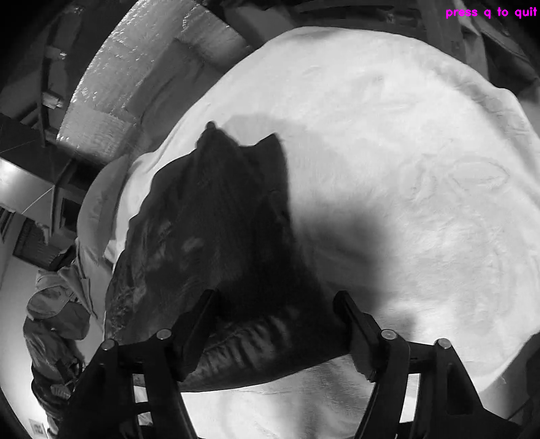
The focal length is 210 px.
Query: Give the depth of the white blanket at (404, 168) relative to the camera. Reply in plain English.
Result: By my estimate, the white blanket at (404, 168) is 4.9in from the camera.
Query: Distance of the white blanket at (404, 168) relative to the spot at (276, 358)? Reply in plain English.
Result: The white blanket at (404, 168) lies at a distance from the spot at (276, 358) of about 5.9in.
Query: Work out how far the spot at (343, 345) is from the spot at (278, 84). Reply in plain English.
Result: The real-world distance between the spot at (343, 345) and the spot at (278, 84) is approximately 13.8in.
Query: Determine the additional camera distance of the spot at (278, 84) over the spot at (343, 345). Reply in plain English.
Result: The spot at (278, 84) is more remote from the camera than the spot at (343, 345) by 7.1in.
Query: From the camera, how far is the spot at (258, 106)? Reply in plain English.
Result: Measured from the camera, the spot at (258, 106) is 10.8in away.
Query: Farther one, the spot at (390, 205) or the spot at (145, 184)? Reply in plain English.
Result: Between the spot at (390, 205) and the spot at (145, 184), the object deeper in the scene is the spot at (145, 184).
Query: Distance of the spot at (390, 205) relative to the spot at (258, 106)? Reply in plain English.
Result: Measured in 3D, the distance from the spot at (258, 106) to the spot at (390, 205) is 10.1in.
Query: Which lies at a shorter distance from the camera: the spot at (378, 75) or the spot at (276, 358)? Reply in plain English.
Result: Measured from the camera, the closer of the spot at (378, 75) and the spot at (276, 358) is the spot at (276, 358).
